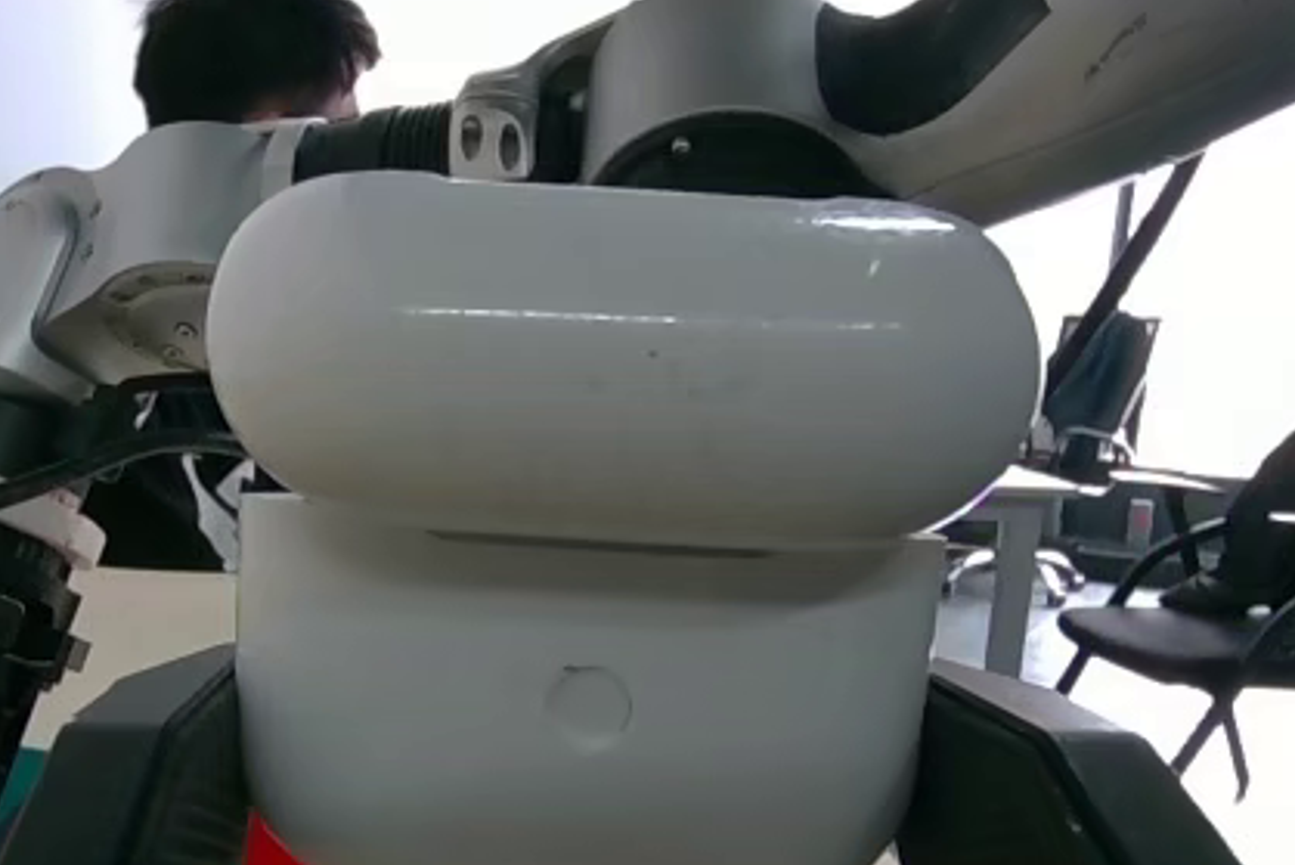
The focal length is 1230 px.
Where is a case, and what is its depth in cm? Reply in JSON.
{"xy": [633, 578], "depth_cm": 8.4}
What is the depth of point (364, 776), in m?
0.087
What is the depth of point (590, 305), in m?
0.074
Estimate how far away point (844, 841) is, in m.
0.086
